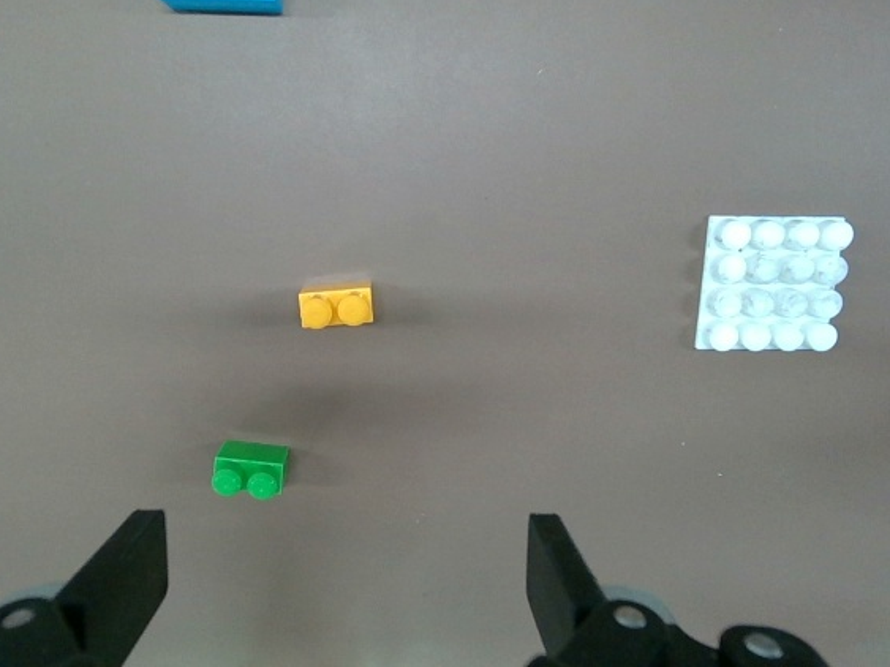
From the viewpoint of this photo, the green brick seen at (245,465) is 55.4 centimeters away.
The width of the green brick seen at (245,465) is 6.5 centimeters.
The camera is separated from the yellow block seen at (326,304) by 52.3 centimeters.
The segment joining the green brick seen at (245,465) and the yellow block seen at (326,304) has a length of 16.8 centimeters.
